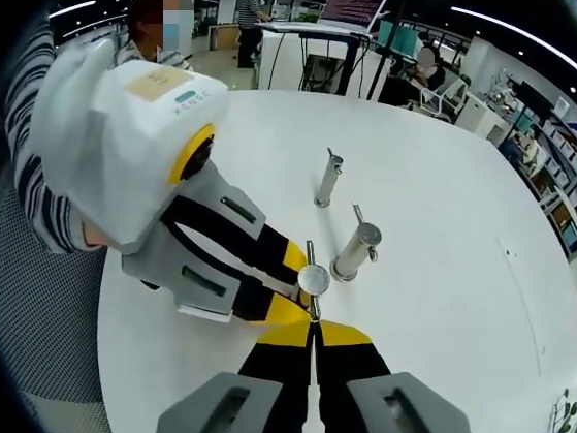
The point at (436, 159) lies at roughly fourteen inches from the camera.
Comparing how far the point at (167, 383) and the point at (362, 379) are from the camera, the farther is the point at (167, 383).
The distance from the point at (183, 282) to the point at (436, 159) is eighteen inches.
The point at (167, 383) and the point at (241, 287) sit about five inches from each other.
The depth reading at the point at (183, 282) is four inches.
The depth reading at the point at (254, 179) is ten inches.
